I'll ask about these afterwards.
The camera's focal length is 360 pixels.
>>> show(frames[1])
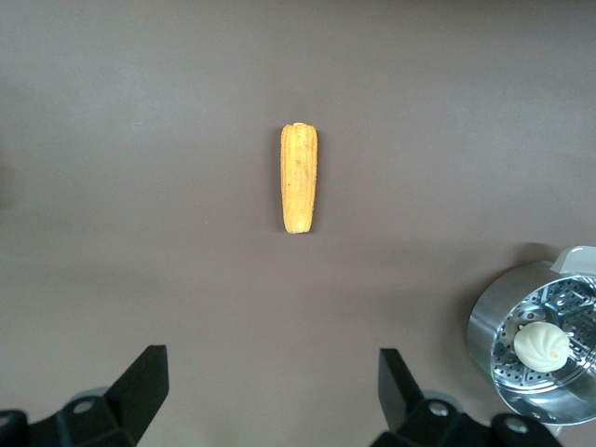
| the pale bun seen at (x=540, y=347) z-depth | 556 mm |
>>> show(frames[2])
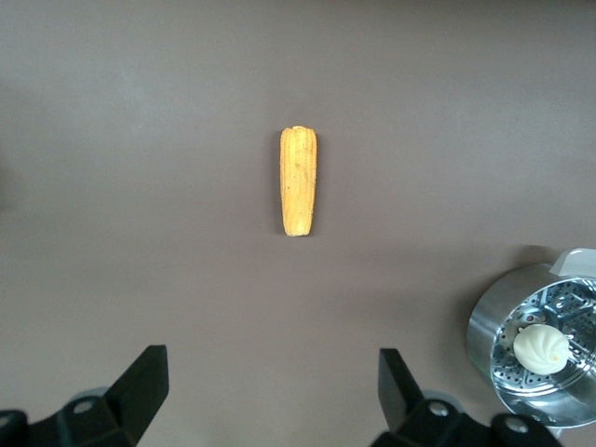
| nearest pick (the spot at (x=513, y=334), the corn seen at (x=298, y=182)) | the corn seen at (x=298, y=182) |
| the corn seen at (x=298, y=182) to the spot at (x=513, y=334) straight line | 439 mm |
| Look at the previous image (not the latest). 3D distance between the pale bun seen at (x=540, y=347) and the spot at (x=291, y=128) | 509 mm |
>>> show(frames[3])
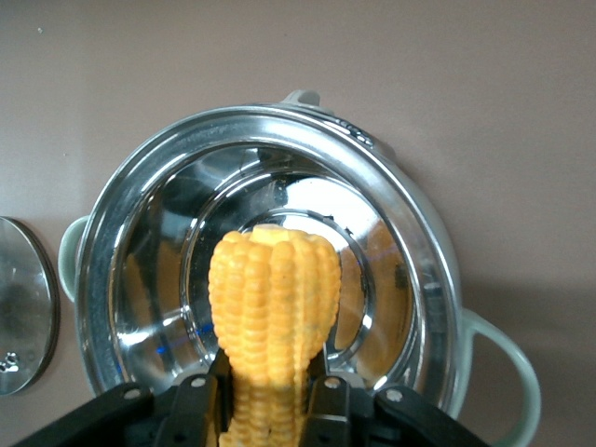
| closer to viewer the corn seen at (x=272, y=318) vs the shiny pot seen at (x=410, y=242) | the corn |
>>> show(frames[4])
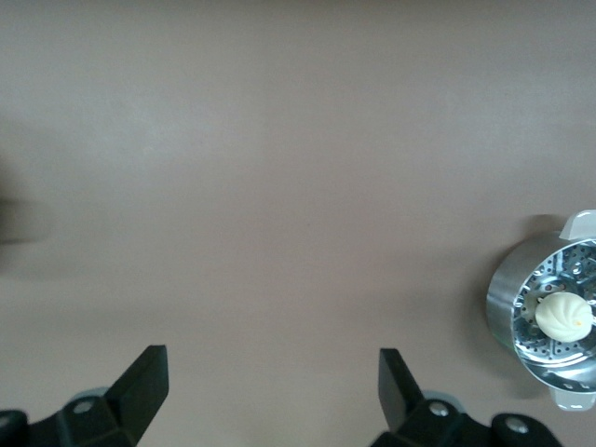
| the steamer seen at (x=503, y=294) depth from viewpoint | 546 mm |
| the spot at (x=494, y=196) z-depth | 572 mm |
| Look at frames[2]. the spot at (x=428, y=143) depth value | 538 mm |
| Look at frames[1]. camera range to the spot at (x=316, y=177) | 542 mm |
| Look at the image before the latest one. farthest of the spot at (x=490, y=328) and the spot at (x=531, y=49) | the spot at (x=531, y=49) |
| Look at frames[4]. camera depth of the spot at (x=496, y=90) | 549 mm |
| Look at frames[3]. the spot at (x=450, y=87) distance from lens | 285 mm |
